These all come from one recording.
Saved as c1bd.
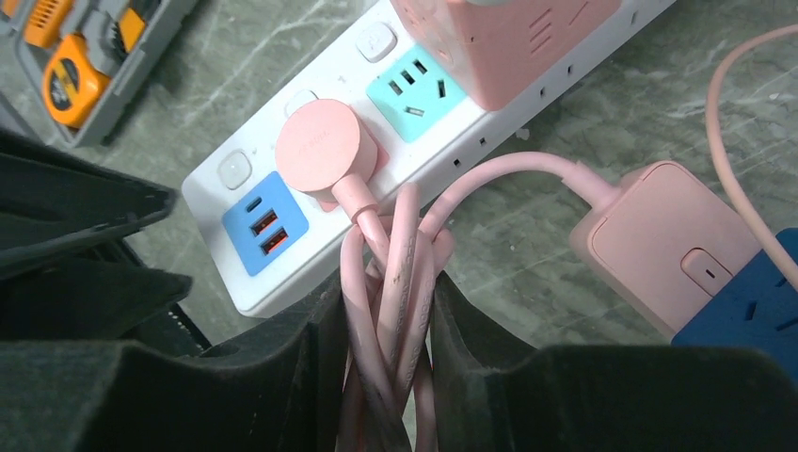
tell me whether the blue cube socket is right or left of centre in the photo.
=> Left
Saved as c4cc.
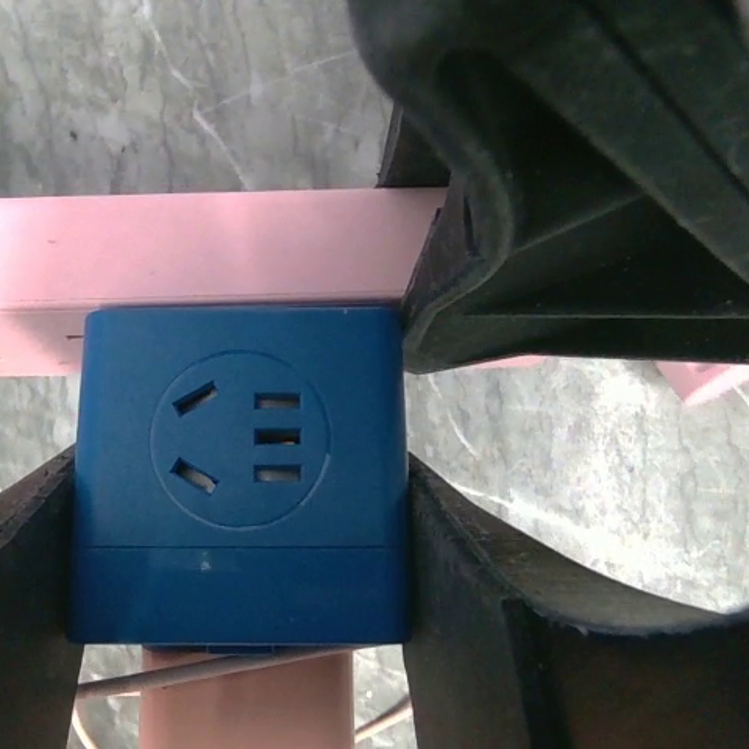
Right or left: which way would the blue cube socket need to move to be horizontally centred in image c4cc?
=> Right
